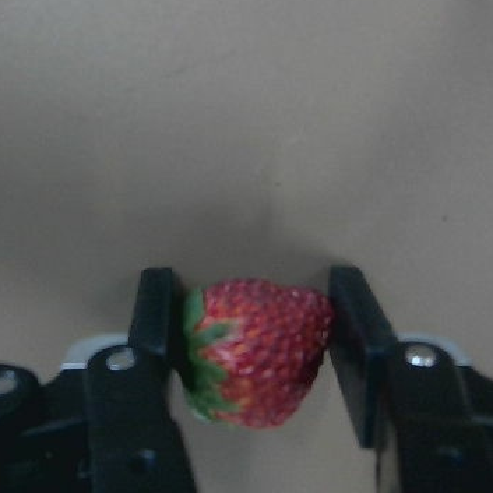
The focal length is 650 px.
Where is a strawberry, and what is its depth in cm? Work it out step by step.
Location: (257, 333)
Edges: (239, 423), (264, 280)
Size in the image = sqrt((264 - 239)**2 + (423 - 280)**2) = 145 px
Real size ~ 2.9 cm
Distance = focal length * real size / size in the image = 650 * 2.9 / 145 = 13.0 cm
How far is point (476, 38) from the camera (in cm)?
13.0
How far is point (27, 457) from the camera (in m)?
0.101
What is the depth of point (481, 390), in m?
0.105
